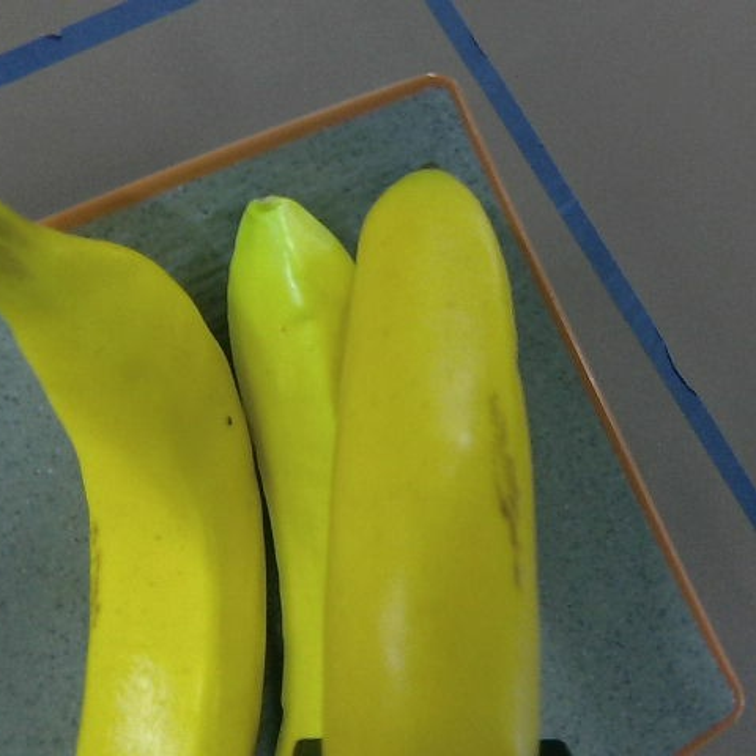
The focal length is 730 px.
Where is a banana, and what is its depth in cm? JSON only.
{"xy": [430, 621], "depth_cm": 12.2}
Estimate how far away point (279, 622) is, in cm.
18.2
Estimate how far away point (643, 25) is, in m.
0.311
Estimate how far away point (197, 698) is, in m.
0.159
